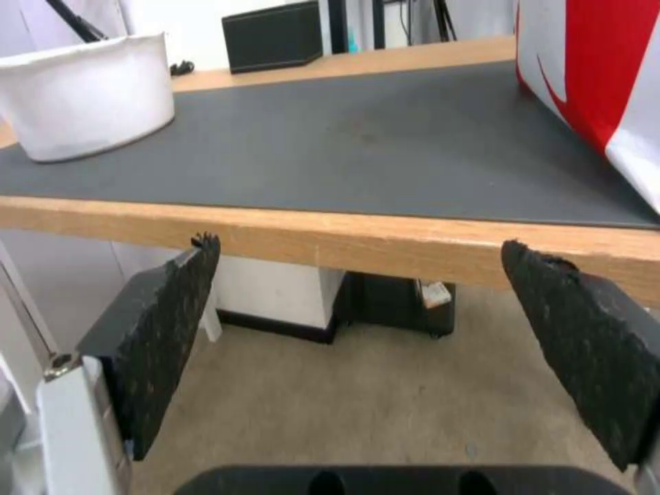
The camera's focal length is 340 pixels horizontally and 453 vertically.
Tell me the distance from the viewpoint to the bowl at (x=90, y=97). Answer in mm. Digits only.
390

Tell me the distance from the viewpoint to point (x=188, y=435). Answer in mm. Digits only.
1056

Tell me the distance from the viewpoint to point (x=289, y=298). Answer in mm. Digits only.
1256

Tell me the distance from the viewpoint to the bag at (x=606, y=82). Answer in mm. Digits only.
190

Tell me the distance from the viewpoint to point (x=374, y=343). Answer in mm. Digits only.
1217

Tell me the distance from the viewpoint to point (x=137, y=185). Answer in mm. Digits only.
334

